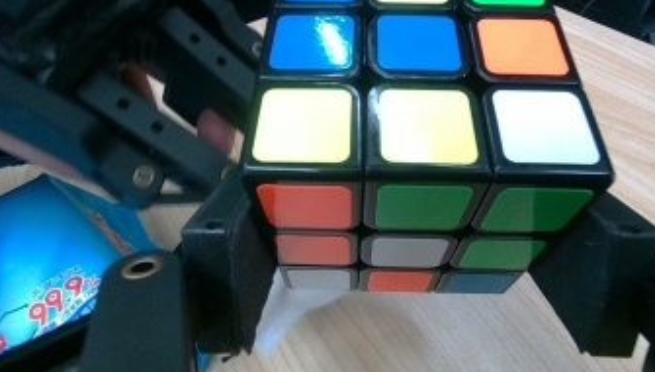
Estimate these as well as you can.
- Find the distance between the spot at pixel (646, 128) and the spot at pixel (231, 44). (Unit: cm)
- Looks like 29.0 cm.
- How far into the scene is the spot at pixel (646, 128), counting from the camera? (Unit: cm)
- 27.8 cm, roughly.
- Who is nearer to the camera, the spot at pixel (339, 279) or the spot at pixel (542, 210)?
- The spot at pixel (542, 210) is nearer.
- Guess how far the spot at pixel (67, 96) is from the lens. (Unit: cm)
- 11.4 cm, roughly.
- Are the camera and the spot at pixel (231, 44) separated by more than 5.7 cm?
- yes
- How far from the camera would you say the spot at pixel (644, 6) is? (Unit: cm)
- It's about 116.3 cm away.
